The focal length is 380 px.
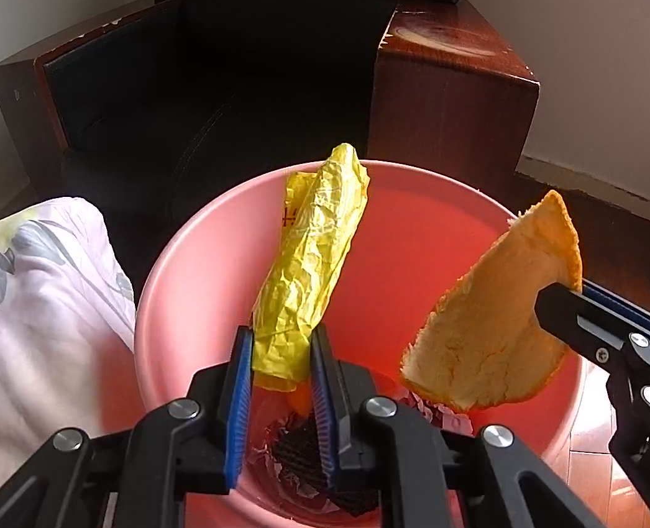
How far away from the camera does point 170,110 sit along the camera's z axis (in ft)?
2.108

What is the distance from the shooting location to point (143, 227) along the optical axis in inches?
21.31

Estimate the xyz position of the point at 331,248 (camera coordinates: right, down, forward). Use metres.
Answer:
(0.002, -0.005, 0.131)

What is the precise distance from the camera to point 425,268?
278mm

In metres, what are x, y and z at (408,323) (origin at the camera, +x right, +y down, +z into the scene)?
(0.070, 0.050, 0.312)

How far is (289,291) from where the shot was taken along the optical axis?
0.120 metres

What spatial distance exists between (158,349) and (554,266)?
0.170 m

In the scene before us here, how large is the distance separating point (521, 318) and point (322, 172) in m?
0.098

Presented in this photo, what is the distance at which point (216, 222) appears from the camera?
8.52 inches

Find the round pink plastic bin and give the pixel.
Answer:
(410, 217)

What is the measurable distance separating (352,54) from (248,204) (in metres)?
0.661

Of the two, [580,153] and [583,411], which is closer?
[583,411]

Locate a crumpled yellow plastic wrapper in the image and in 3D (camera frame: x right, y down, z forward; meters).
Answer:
(311, 267), at (-0.005, 0.001, 0.126)

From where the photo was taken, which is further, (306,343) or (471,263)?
(471,263)

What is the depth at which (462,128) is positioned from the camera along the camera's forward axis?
382 mm

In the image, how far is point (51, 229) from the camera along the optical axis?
0.783ft

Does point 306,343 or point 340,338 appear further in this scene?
point 340,338

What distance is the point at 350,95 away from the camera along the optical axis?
2.314 feet

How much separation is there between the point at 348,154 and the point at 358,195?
0.054 feet
